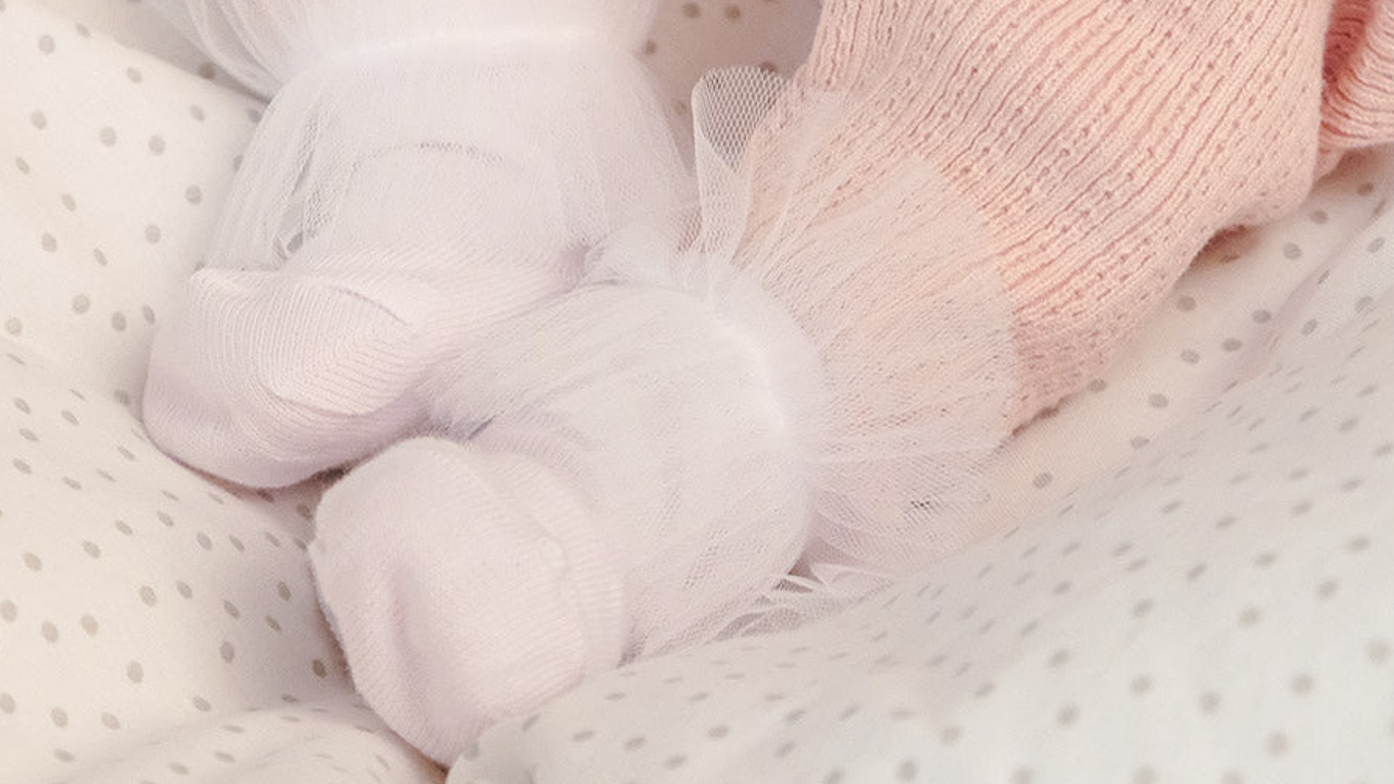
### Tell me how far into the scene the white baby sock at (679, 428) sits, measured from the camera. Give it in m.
Approximately 0.410 m.

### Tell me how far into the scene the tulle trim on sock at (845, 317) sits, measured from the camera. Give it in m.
Approximately 0.422 m.

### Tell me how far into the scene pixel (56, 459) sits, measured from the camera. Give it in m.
Approximately 0.414 m.

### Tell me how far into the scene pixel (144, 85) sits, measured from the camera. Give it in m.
Approximately 0.472 m.

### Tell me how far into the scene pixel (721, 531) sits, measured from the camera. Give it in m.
Approximately 0.411 m.

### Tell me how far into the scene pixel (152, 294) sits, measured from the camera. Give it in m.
Approximately 0.462 m.

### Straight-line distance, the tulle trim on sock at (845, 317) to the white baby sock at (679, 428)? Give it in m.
Approximately 0.032 m.

